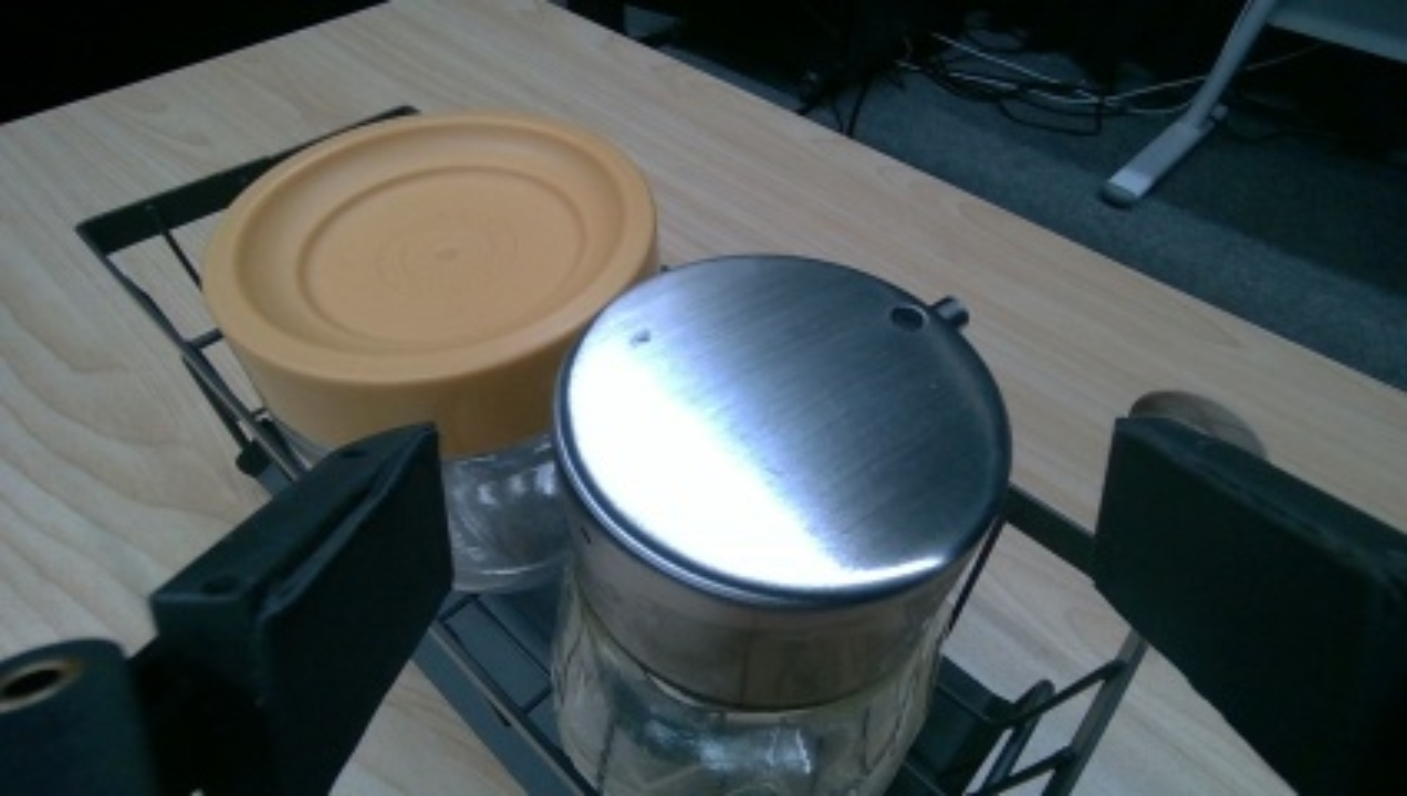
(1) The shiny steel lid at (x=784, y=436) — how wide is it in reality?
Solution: 0.049 metres
